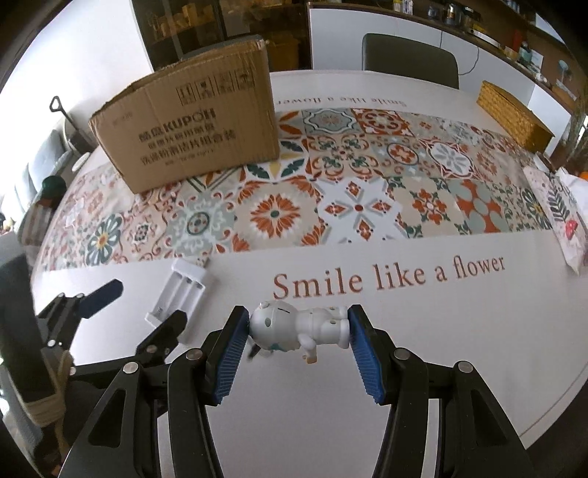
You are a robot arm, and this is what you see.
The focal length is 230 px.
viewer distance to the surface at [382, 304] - 185 mm
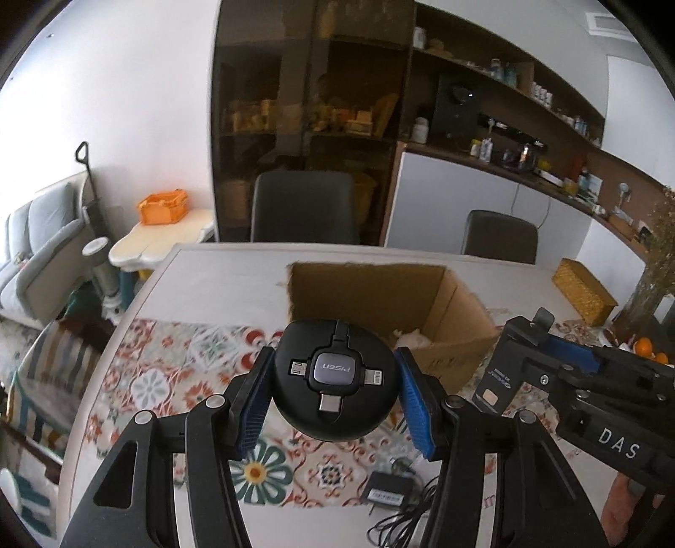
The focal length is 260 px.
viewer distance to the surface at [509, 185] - 992 mm
